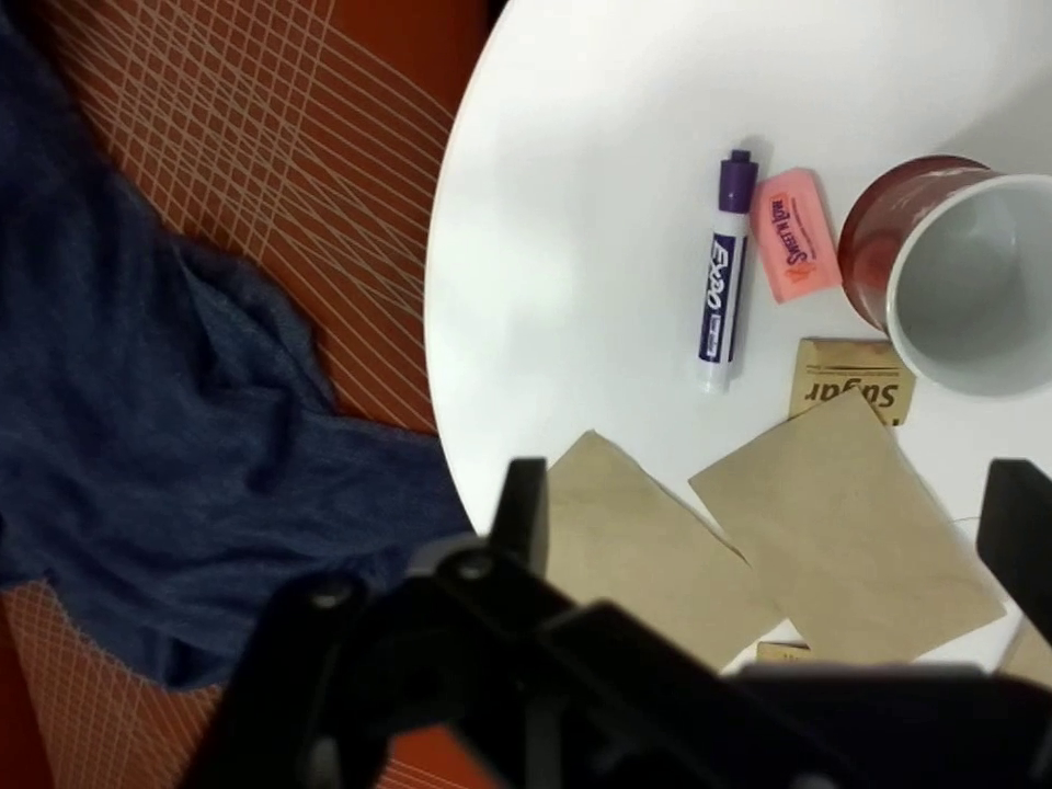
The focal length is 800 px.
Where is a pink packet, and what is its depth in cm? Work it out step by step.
Position in the image: (792, 237)
Edges: (774, 177), (810, 292)
Size in pixels = sqrt((810 - 774)^2 + (292 - 177)^2) = 121 px
Real size: about 6.1 cm
Depth = focal length * real size / size in pixels = 800 * 6.1 / 121 = 40.3 cm
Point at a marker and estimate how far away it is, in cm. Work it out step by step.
Position in the image: (739, 168)
Edges: (710, 392), (742, 150)
Size in pixels = sqrt((742 - 710)^2 + (392 - 150)^2) = 244 px
Real size: about 12.7 cm
Depth = focal length * real size / size in pixels = 800 * 12.7 / 244 = 41.6 cm
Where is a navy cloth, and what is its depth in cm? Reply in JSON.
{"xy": [139, 467], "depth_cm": 69.9}
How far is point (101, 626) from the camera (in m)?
0.803
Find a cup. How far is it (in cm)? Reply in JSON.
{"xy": [986, 253], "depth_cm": 40.3}
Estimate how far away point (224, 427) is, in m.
0.689
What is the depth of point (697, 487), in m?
0.461
